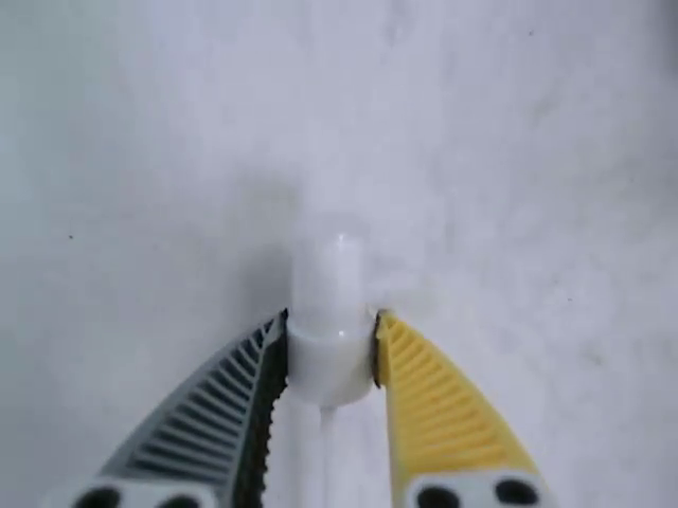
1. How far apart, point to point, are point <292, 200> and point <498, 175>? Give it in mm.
58 mm
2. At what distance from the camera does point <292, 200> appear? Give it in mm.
139 mm
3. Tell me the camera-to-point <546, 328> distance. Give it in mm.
137 mm
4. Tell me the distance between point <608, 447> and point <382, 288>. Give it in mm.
80 mm
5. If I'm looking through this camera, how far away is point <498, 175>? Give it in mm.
133 mm
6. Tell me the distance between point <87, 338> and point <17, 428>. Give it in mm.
40 mm
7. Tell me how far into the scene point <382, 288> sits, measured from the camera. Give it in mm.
140 mm
